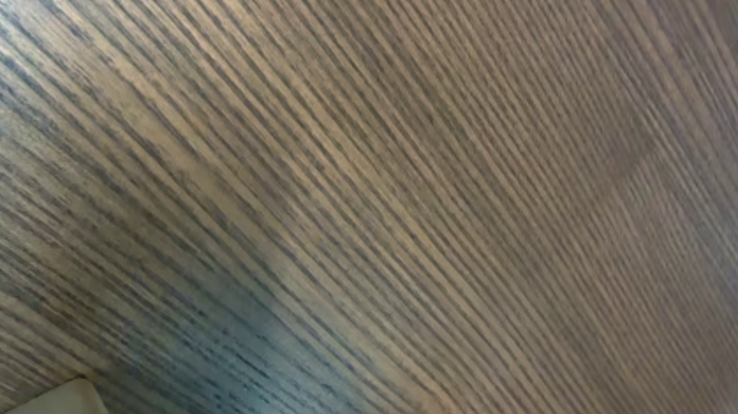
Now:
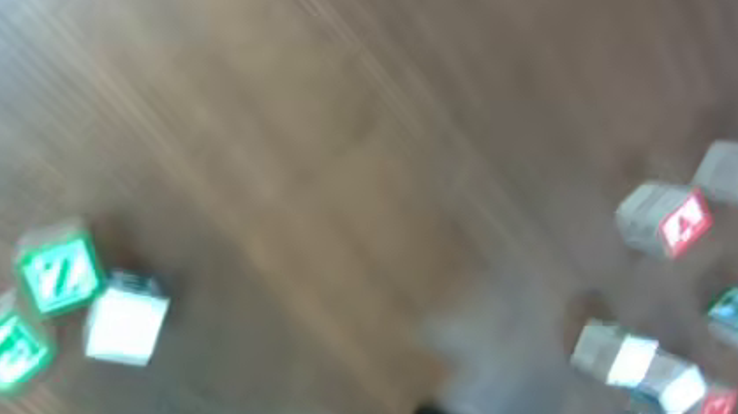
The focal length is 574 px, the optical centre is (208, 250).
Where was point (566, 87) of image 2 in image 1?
out of view
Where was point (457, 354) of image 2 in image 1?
out of view
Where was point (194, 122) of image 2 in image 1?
[326, 177]
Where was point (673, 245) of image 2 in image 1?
out of view
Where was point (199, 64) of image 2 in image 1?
[338, 44]
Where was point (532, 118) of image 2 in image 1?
out of view
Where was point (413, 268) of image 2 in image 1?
[673, 393]
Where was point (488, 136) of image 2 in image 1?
out of view
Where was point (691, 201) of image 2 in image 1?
out of view
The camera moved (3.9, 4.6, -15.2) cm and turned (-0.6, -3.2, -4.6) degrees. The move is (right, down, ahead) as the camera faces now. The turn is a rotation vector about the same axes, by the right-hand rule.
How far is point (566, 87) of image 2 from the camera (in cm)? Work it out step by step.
In image 1: out of view, so can't triangulate
Estimated depth ~ 31.7 cm
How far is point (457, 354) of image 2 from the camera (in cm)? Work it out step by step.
In image 1: out of view, so can't triangulate
Estimated depth ~ 35.4 cm
